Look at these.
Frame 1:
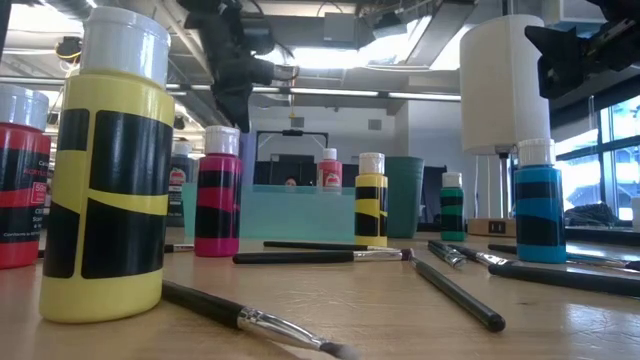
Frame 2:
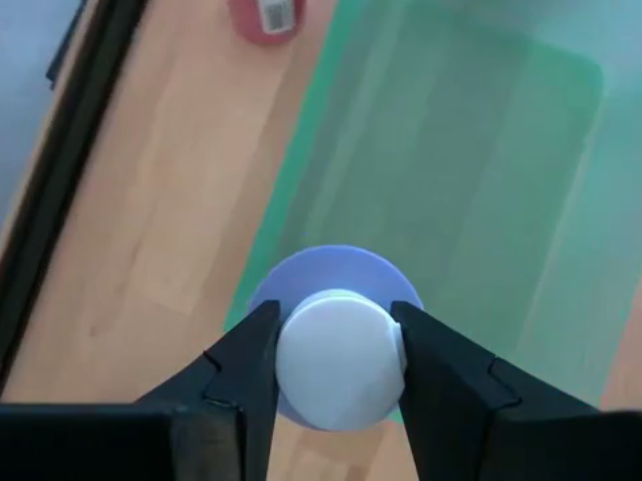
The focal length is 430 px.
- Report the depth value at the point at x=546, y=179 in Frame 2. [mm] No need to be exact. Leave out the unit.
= 286
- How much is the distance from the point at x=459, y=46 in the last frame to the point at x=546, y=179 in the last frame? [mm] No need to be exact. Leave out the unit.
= 102
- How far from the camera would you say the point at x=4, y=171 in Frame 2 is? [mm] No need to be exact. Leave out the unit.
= 1051
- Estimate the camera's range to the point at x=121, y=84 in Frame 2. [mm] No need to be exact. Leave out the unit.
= 271
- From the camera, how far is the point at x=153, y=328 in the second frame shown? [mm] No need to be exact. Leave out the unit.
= 272
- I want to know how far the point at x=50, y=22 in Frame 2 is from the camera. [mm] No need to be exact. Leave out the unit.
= 1069
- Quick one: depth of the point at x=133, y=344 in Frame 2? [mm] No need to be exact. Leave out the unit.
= 271
